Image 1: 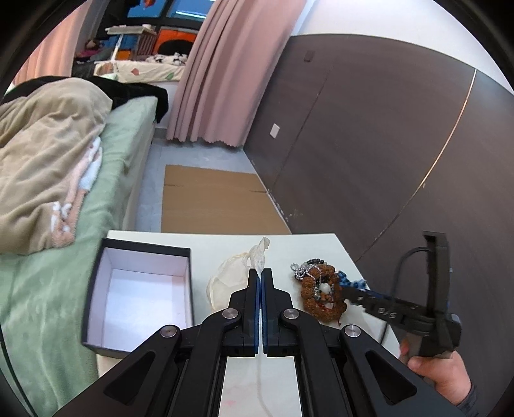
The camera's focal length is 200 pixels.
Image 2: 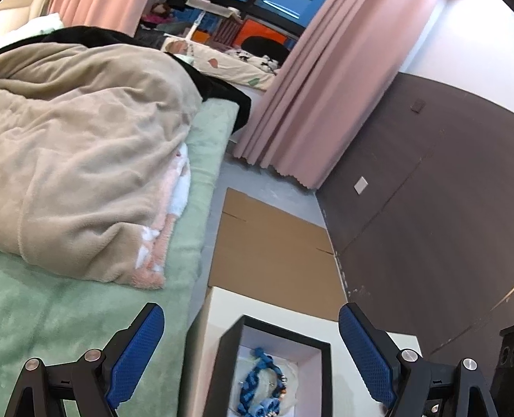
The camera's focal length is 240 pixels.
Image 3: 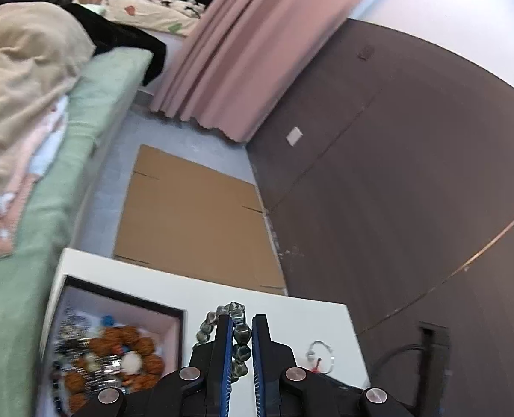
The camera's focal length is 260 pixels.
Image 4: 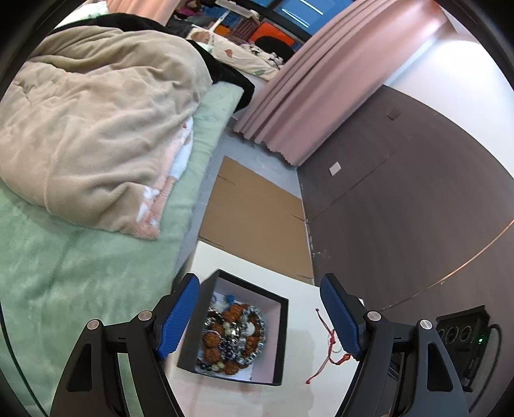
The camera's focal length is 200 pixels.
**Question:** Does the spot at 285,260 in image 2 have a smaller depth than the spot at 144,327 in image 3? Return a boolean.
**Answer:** False

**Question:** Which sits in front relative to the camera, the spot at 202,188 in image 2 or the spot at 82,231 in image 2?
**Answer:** spot at 82,231 in image 2

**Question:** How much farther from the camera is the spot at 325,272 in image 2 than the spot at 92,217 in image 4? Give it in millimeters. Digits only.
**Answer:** 994

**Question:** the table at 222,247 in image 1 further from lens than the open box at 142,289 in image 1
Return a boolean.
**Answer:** True

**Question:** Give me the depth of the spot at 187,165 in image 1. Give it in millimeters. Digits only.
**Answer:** 1269

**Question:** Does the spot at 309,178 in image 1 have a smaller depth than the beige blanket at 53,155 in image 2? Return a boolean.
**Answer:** False

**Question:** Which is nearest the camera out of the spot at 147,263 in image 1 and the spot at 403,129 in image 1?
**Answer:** spot at 147,263 in image 1

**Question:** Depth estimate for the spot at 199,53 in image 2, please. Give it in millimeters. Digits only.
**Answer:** 1314

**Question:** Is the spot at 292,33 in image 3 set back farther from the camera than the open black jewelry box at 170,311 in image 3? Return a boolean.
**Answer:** True

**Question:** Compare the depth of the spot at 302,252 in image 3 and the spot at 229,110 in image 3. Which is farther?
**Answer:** spot at 229,110 in image 3

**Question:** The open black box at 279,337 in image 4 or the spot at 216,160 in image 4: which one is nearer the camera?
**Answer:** open black box at 279,337 in image 4

